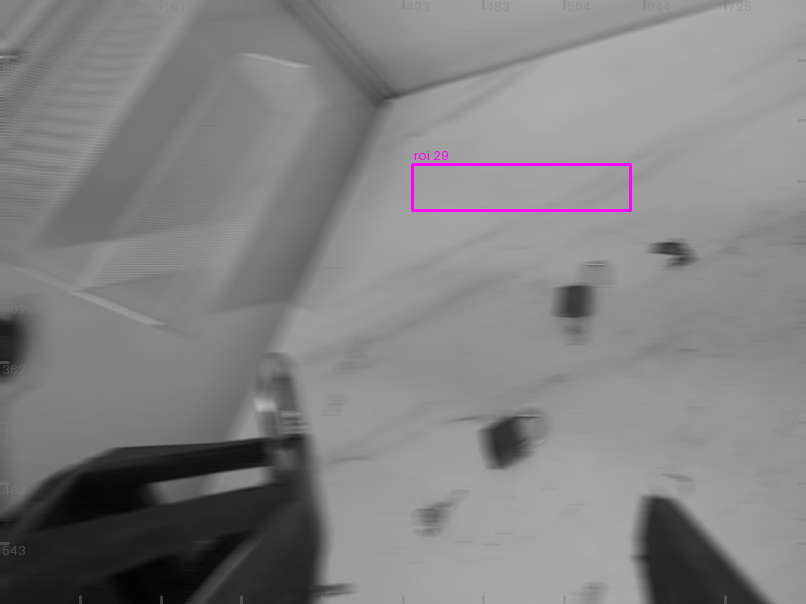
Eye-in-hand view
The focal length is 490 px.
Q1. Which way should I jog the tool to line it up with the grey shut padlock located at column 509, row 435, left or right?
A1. Right.

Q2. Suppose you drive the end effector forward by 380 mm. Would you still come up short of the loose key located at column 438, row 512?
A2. No.

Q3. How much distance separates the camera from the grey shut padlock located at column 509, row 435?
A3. Approximately 397 mm.

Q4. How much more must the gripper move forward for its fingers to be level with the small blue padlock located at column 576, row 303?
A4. Approximately 297 mm.

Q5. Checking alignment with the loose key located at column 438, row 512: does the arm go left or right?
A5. Left.

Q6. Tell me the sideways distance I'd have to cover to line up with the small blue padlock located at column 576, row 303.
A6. Right: 94 mm.

